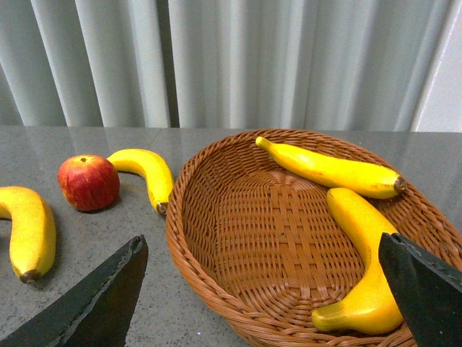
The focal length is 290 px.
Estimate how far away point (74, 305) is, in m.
0.067
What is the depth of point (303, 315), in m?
0.238
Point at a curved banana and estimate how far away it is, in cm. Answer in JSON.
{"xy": [368, 310], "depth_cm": 20.1}
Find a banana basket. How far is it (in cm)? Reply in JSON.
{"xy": [257, 243], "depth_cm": 30.7}
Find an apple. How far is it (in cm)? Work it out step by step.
Pixel: (89, 182)
Endpoints: (80, 155), (98, 209)
Span in pixels = √((98 − 80)² + (209 − 155)²) = 57 px
Physical span ≈ 7.3 cm
Distance from the camera = focal length × physical span / span in pixels = 290 × 7.3 / 57 = 37.1 cm
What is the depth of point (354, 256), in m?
0.292
